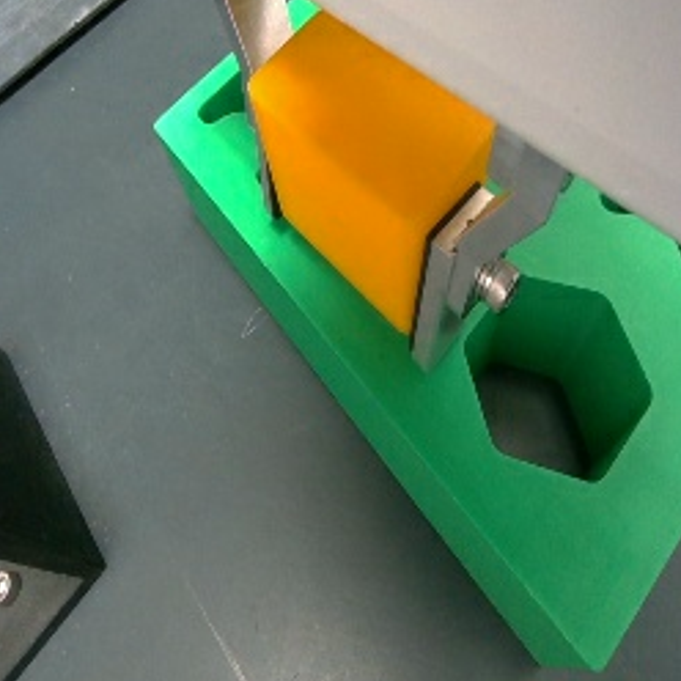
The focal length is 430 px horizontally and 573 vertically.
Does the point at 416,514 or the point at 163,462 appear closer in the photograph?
the point at 416,514

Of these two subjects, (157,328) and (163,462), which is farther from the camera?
(157,328)

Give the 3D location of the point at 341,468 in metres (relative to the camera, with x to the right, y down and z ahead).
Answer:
(0.001, 0.041, 0.182)

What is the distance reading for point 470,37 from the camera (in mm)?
67

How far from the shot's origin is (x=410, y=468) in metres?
0.148

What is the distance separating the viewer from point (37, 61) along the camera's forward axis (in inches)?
12.72

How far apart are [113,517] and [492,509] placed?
0.160 m

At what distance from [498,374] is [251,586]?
122mm

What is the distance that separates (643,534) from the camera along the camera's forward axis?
0.379ft

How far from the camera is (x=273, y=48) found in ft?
0.480

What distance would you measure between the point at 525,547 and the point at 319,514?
8.5 centimetres

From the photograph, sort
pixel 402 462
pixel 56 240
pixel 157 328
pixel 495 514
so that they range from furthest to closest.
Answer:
pixel 56 240, pixel 157 328, pixel 402 462, pixel 495 514

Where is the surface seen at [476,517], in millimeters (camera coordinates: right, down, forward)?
(39, 38, 124)

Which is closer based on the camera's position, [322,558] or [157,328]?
[322,558]

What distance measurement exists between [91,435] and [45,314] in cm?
7.2

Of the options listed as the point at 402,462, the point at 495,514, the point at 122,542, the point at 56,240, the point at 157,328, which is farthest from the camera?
the point at 56,240

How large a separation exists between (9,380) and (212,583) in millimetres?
136

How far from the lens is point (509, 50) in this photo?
0.210 feet

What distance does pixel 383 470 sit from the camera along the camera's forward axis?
0.586 ft

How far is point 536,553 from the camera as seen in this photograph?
11.4cm

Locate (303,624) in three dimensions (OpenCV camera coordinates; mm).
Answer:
(-14, 81, 162)

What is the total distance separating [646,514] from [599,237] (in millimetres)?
68

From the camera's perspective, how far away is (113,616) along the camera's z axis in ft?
0.567
